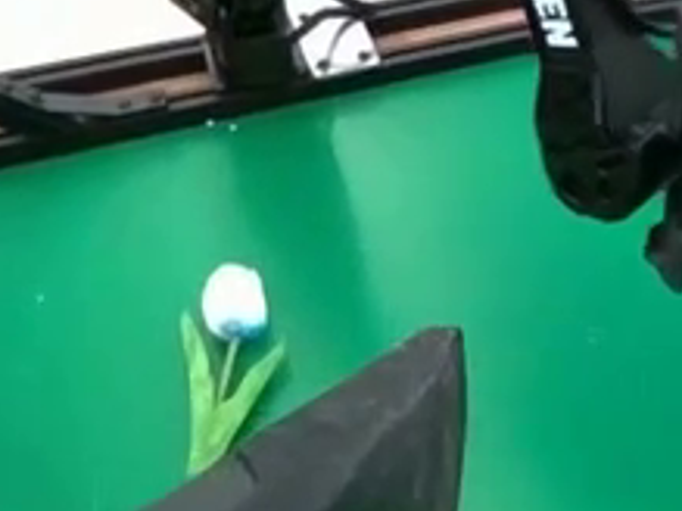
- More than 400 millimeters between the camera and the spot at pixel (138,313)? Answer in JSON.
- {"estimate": true}
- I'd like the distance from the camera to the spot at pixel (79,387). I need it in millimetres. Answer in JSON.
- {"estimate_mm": 650}
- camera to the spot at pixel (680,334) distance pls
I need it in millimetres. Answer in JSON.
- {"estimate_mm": 630}
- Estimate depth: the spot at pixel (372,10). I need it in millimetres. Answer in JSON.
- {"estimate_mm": 817}
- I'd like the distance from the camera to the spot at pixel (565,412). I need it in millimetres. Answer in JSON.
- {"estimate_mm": 607}
